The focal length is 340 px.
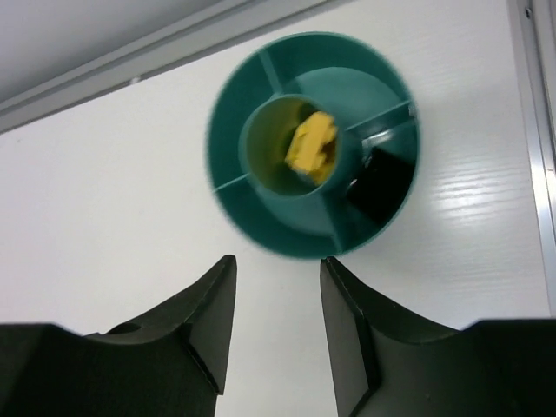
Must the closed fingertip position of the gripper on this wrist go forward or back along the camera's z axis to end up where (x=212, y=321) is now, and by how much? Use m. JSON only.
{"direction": "back", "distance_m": 0.055}

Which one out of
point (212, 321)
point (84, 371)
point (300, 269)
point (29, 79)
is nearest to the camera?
point (84, 371)

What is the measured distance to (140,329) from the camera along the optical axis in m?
0.072

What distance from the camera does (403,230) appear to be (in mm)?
295

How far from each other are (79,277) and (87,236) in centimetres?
6.0

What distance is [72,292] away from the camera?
1.508ft

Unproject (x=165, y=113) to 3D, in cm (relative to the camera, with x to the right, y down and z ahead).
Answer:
(-13.1, -10.9, 37.4)

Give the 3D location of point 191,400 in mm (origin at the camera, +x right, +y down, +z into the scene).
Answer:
(-20, 40, 73)

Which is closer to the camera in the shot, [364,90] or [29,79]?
[364,90]

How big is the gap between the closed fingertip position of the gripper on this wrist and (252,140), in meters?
0.096

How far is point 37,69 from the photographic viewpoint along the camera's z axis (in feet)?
1.368

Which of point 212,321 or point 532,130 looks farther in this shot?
point 532,130

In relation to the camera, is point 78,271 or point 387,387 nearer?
point 387,387

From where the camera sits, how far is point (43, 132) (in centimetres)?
44.8

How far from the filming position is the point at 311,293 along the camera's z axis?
0.332 metres

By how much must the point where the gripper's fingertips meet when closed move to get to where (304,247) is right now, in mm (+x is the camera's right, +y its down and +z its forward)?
(18, 5, 111)

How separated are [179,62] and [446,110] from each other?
0.277 metres

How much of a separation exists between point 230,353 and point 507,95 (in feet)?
1.161

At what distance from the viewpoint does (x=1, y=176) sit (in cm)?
49.0

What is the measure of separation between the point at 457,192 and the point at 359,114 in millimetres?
102

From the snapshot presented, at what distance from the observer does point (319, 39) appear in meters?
0.221

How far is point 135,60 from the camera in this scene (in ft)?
1.277

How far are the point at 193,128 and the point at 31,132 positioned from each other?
0.862 feet

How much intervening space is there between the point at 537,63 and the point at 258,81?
0.709ft

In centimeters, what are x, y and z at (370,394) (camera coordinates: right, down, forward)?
(1.7, 3.7, 6.9)

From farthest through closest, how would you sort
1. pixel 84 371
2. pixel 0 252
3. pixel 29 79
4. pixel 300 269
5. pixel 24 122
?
pixel 0 252 → pixel 24 122 → pixel 29 79 → pixel 300 269 → pixel 84 371

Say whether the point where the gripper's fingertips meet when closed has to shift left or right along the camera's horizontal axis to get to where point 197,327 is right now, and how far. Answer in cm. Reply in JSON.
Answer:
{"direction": "left", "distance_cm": 1.7}
